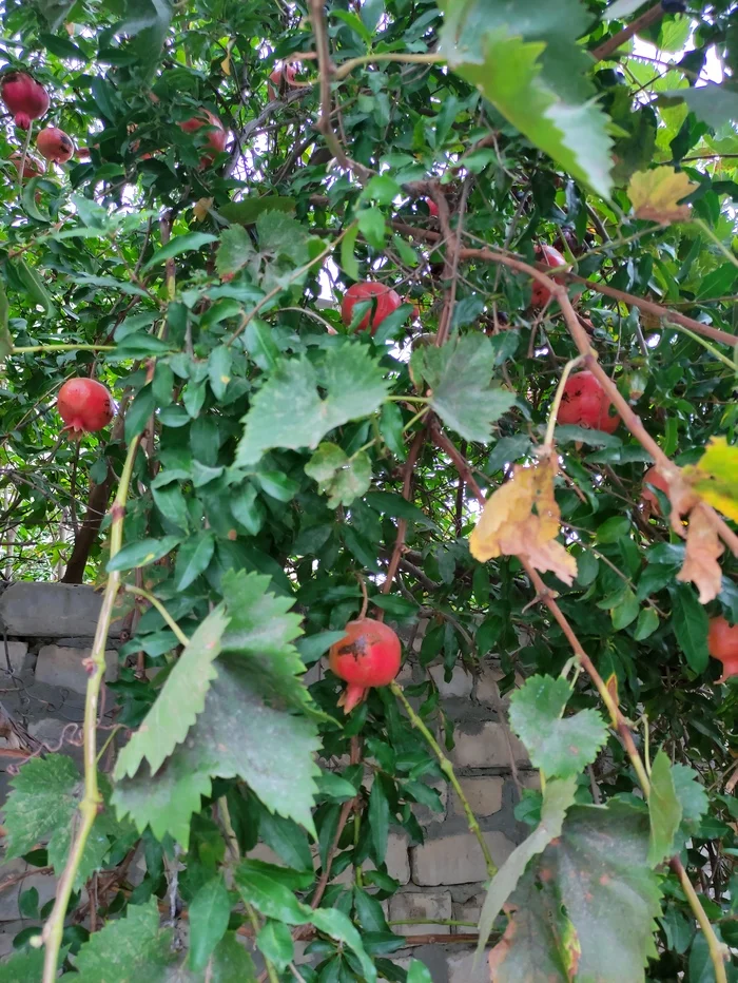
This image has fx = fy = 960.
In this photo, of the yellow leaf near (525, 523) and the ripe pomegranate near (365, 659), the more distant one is the ripe pomegranate.
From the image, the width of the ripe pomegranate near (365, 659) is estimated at 6 cm.
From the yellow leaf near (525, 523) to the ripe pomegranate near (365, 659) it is 23 cm.
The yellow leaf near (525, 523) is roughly 6 cm across.
